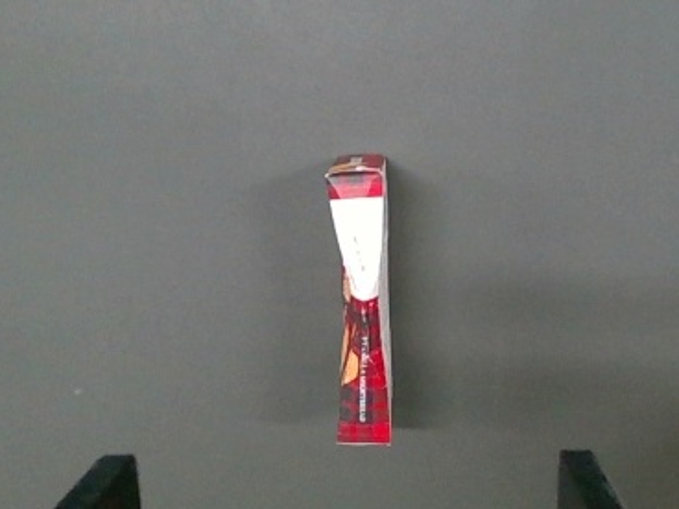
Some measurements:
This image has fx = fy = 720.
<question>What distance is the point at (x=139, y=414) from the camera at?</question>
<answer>68.0 cm</answer>
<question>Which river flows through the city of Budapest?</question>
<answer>The Danube</answer>
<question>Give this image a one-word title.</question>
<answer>Packaging</answer>
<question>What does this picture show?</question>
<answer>A narrow red and white printed box stands out against a plain grey surface, with two dark gripper tips at the bottom edge.</answer>
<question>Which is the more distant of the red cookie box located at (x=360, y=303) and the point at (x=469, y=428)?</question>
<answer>the point at (x=469, y=428)</answer>
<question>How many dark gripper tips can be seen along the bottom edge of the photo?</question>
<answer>There are two dark gripper tips.</answer>
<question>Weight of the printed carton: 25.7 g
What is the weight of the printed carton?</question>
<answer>The printed carton weighs 25.7 g.</answer>
